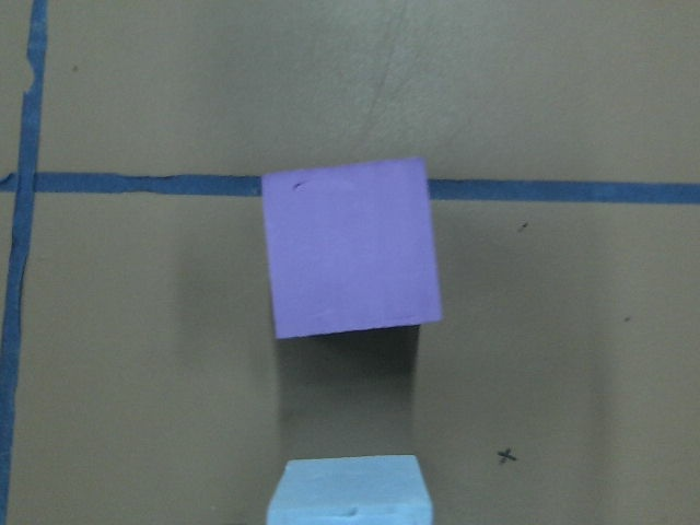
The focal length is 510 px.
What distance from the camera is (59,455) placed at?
23.6cm

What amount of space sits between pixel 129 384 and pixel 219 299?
58 millimetres

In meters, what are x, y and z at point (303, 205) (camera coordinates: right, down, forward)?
(-0.017, -0.020, 0.184)

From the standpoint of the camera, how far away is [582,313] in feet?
0.787

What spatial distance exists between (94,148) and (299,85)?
10.5 centimetres

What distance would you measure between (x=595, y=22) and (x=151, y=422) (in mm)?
290

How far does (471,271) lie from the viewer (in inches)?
9.51

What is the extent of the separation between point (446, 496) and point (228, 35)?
0.245 m

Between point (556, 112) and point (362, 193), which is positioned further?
point (556, 112)

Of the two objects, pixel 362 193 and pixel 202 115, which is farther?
pixel 202 115

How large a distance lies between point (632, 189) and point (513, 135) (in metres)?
0.063

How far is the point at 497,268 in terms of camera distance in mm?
242

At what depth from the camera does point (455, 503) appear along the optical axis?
234mm

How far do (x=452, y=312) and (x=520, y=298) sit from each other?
0.033 meters

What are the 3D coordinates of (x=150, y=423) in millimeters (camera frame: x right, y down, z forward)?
(-94, 76, 237)

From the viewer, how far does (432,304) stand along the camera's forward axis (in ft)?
0.595

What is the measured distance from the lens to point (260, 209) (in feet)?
0.801

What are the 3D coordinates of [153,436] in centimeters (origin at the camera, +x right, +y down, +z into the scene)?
(-9.2, 8.2, 23.6)

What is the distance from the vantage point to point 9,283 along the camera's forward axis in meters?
0.243

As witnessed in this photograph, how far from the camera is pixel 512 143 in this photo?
0.807 feet
